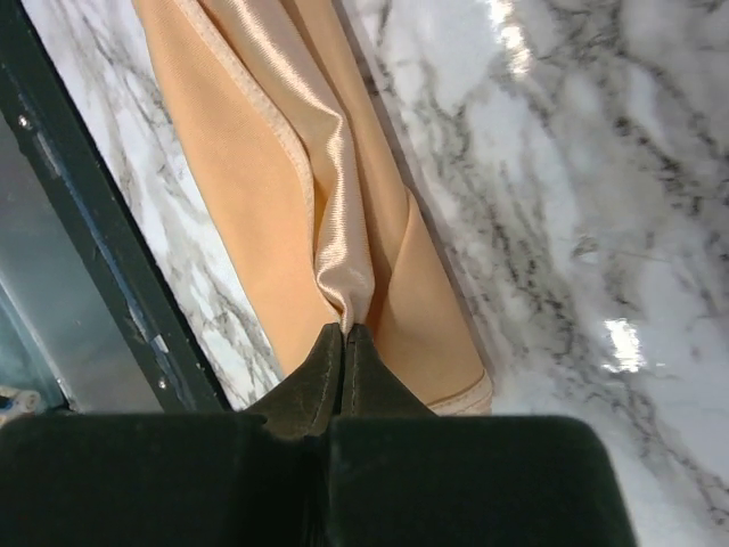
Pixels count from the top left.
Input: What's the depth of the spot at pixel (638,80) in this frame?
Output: Looks like 103 mm.
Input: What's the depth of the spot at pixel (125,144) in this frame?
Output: Looks like 273 mm.
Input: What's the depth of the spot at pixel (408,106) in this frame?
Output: Looks like 143 mm.
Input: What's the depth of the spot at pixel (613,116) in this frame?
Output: Looks like 110 mm.
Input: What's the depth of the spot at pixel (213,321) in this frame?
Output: Looks like 294 mm.
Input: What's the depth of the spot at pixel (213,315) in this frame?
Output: Looks like 290 mm.
